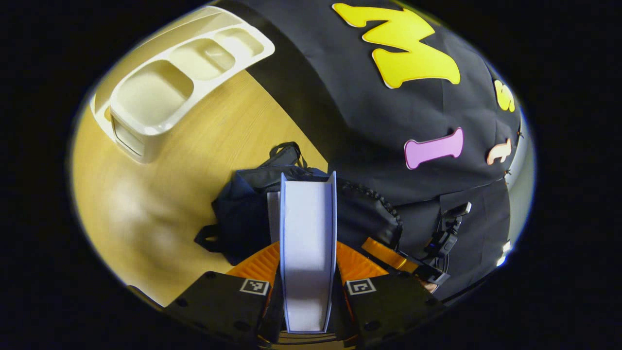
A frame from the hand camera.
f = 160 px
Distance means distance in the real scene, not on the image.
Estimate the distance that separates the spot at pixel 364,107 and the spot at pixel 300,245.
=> 472 millimetres
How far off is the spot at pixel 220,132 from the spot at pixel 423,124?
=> 620 millimetres
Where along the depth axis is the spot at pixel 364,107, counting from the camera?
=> 415 millimetres
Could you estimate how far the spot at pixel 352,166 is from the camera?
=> 721 millimetres
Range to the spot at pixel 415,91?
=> 312 millimetres
